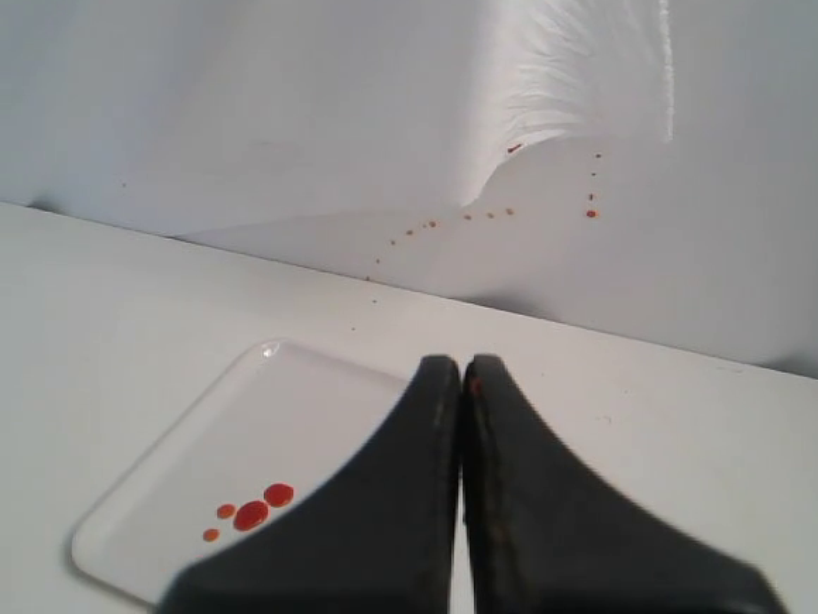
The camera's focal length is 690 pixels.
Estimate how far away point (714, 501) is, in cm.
58.4
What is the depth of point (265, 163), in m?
0.743
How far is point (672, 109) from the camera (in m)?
0.609
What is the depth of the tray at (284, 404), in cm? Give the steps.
Physical size ≈ 26.5 cm
Edge pixels: (115, 587), (342, 361)
Size in pixels = √((342 - 115)² + (587 - 361)²) = 320 px
Depth = focal length · physical size / size in pixels = 690 · 26.5 / 320 = 57.1 cm
